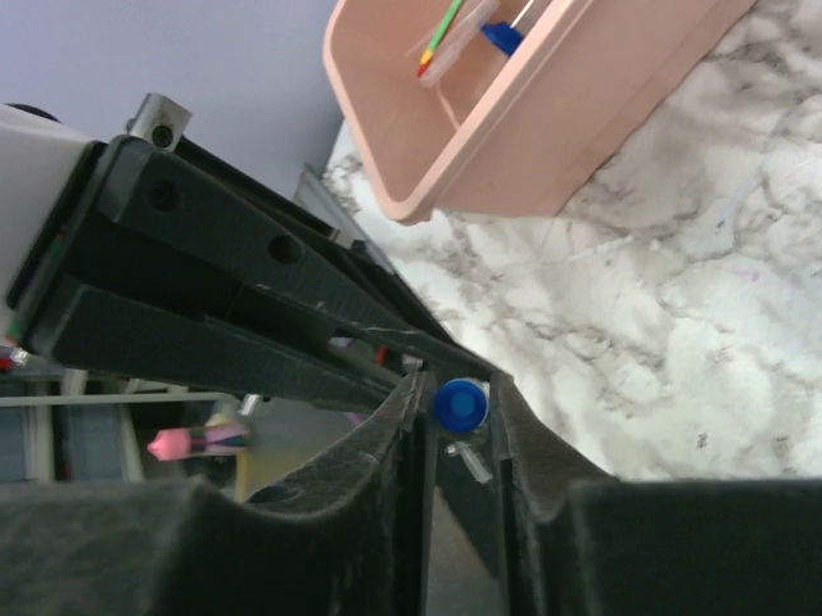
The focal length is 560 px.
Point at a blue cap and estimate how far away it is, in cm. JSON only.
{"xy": [459, 398], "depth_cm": 13.5}
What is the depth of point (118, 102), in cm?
61.9
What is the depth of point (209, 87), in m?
0.659
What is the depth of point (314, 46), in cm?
69.0
